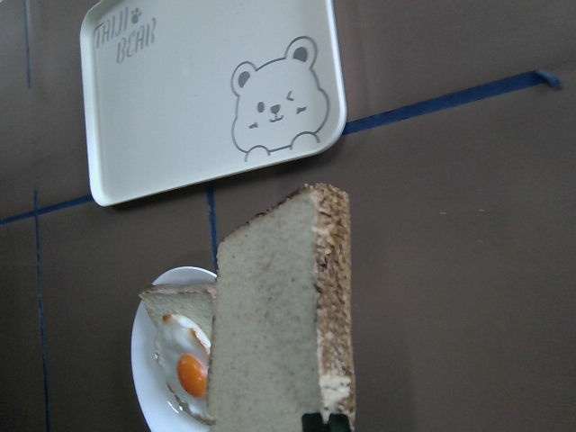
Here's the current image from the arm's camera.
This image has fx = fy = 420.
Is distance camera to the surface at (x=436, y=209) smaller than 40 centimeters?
Yes.
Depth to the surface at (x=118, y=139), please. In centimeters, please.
Depth: 53.4 centimeters.
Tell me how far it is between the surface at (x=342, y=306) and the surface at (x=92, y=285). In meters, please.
They're about 0.507 meters apart.
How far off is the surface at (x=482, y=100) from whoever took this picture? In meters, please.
Around 0.286 meters.
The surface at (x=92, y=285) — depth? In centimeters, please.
I'd say 56.1 centimeters.
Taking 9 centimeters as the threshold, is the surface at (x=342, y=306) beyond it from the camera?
Yes.
